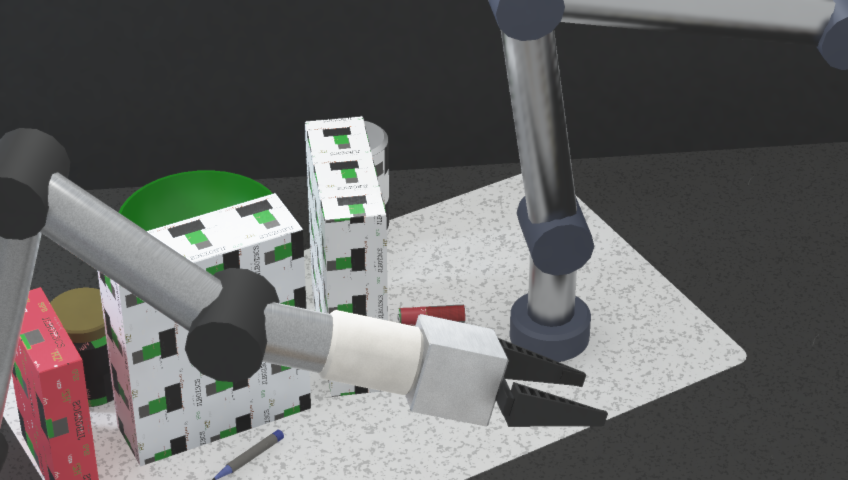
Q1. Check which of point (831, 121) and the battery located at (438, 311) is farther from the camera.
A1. point (831, 121)

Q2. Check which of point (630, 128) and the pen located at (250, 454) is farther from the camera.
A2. point (630, 128)

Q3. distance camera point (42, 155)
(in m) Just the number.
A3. 1.46

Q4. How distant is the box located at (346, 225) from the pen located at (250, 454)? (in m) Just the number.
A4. 0.23

